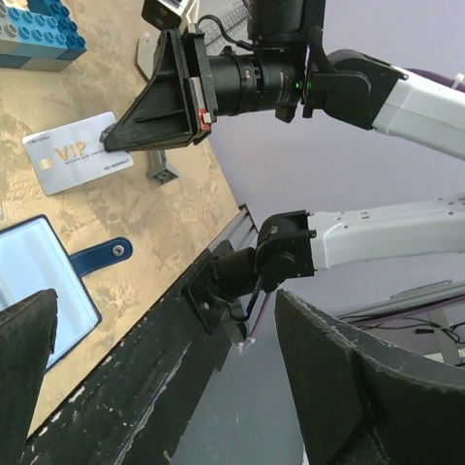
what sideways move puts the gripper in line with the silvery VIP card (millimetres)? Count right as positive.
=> -94
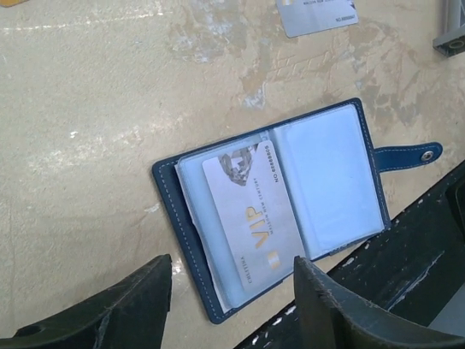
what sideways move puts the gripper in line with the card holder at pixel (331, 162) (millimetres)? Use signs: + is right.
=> +67
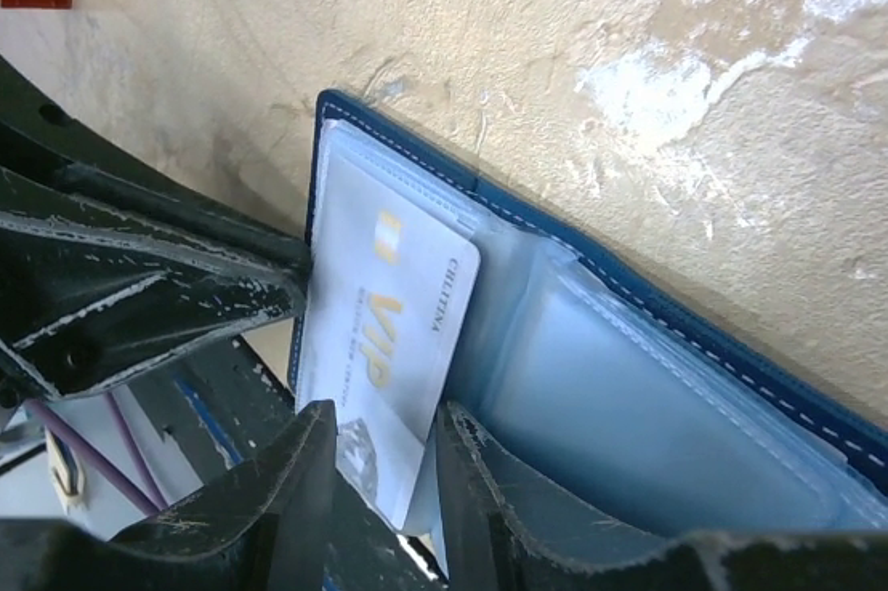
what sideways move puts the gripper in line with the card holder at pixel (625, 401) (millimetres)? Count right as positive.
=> +43
